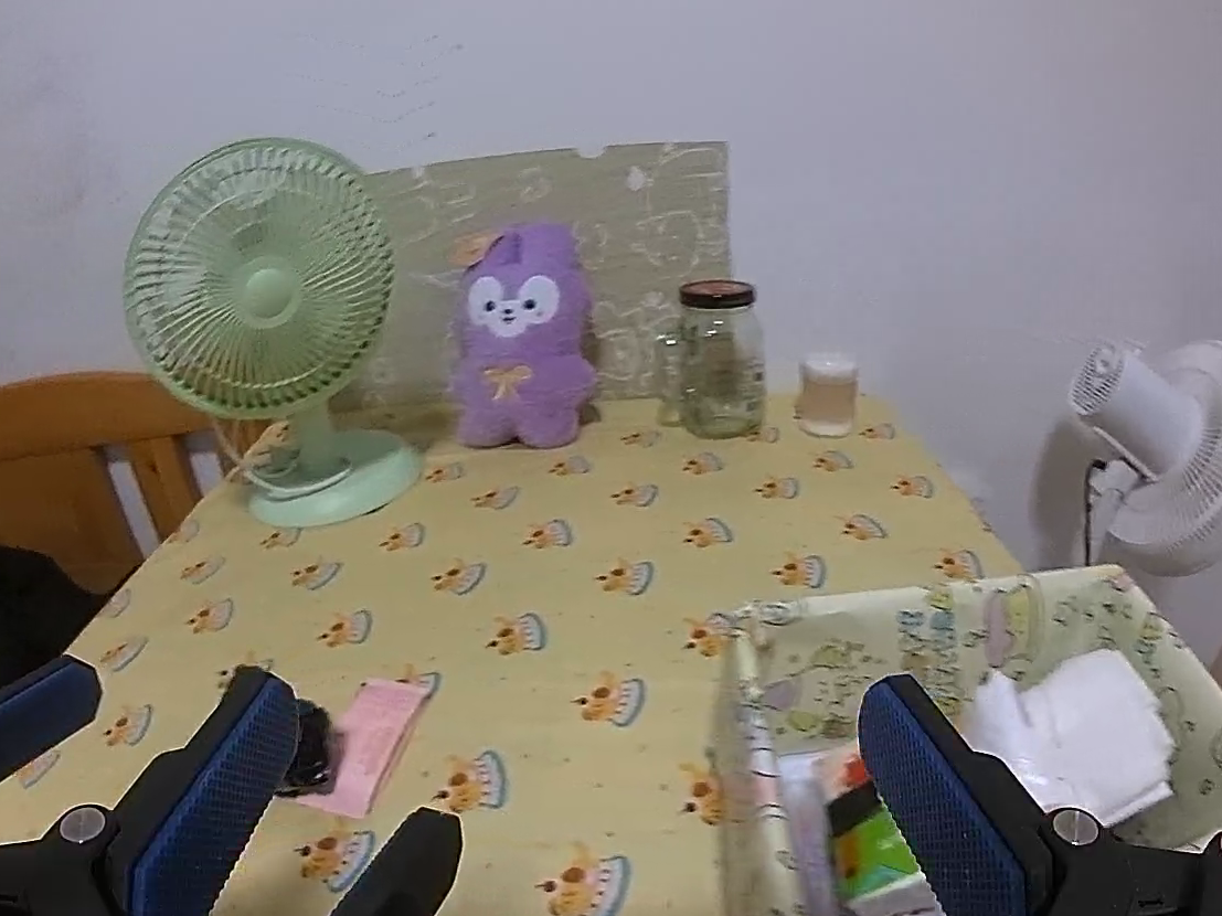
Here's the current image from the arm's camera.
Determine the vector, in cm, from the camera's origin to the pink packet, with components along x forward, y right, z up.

(32.7, -10.2, -13.3)

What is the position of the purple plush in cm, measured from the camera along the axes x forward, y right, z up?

(62.6, -5.0, 13.2)

